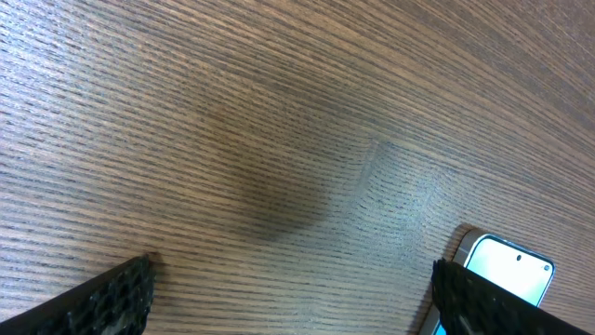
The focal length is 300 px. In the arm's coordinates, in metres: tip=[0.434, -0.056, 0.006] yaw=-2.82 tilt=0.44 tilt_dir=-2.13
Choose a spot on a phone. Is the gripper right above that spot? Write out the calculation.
Phone: pixel (515, 268)
Where the gripper would land: (276, 247)
Error right in the image ≈ 0.129 m
Error up in the image ≈ -0.029 m
Image right, in the arm's axes = (cos(yaw), sin(yaw)) = (cos(-2.82), sin(-2.82)) = (-0.949, -0.316)
Image up, in the arm's axes = (-sin(yaw), cos(yaw)) = (0.316, -0.949)
Move = error right * image right + error up * image up = 0.129 * (-0.949, -0.316) + (-0.029) * (0.316, -0.949) = (-0.132, -0.013) m
Goal = tip + move = (0.434, -0.056) + (-0.132, -0.013) = (0.302, -0.069) m
Length of the move = sqrt((-0.132)^2 + (-0.013)^2) = 0.133 m
Lined up (within 0.02 m)? 0.133 >= 0.02, so no
